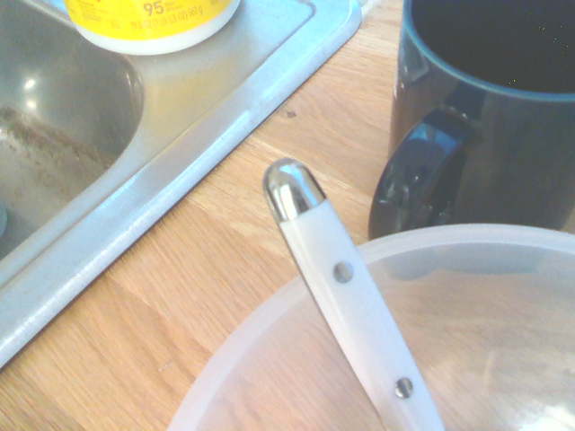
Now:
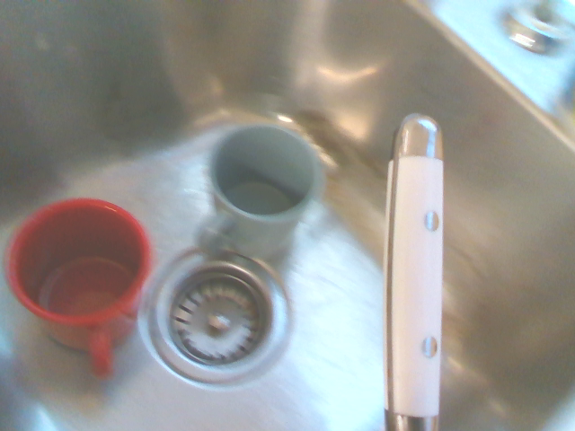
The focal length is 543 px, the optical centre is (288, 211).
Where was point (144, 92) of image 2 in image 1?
out of view
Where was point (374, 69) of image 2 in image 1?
out of view
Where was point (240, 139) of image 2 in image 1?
out of view
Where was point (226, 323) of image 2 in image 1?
out of view
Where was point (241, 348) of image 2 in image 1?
out of view
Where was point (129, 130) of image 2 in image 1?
out of view
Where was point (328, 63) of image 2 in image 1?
out of view
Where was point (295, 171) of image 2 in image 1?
out of view
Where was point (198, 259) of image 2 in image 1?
out of view
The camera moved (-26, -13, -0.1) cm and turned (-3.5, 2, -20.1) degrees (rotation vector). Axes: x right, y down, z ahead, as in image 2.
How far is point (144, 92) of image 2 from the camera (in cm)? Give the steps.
In image 1: out of view, so can't triangulate
Depth by eye ≈ 48.2 cm
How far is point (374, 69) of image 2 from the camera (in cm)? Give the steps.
In image 1: out of view, so can't triangulate
Depth by eye ≈ 44.2 cm
